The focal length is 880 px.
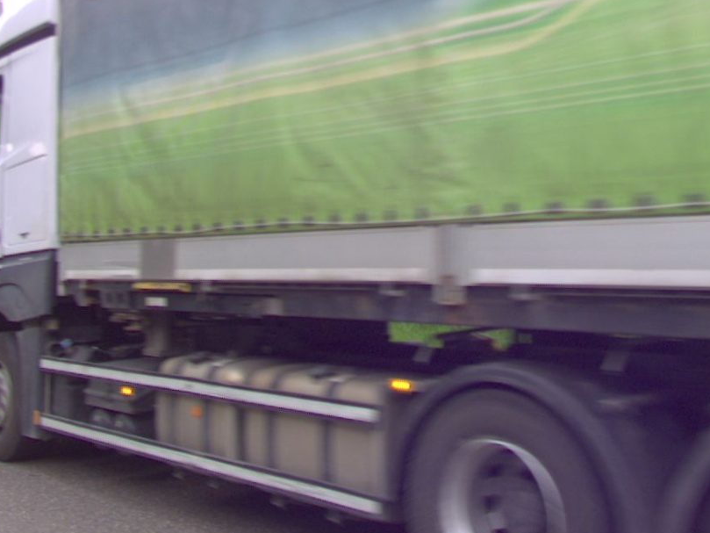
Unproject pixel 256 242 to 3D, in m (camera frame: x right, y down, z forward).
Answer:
(-0.49, -0.12, 4.56)

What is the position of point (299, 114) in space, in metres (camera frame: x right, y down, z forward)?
(-0.26, -0.72, 4.28)

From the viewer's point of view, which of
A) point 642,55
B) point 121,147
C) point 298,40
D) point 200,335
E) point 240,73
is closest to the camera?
point 642,55

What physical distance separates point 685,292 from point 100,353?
4096 millimetres

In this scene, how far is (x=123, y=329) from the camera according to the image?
19.0 feet

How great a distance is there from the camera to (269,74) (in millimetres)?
4426

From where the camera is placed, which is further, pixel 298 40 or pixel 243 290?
pixel 243 290

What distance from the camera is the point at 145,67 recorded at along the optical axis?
528 centimetres

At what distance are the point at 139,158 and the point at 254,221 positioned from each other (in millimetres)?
1178

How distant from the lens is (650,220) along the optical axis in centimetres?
295

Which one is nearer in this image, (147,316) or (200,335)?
(147,316)

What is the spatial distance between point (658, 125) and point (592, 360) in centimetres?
237

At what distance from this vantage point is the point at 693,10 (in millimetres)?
2843

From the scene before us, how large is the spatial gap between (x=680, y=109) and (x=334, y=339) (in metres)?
2.85

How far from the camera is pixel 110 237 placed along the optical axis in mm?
5815

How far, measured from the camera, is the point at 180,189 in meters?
5.04

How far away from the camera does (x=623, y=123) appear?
3.02m

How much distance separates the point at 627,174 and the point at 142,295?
3.29 m

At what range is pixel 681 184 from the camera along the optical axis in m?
2.87

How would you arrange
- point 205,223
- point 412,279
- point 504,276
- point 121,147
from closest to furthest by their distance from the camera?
1. point 504,276
2. point 412,279
3. point 205,223
4. point 121,147

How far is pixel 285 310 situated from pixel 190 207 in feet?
3.13

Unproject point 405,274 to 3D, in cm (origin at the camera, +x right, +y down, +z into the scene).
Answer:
(22, 3, 380)
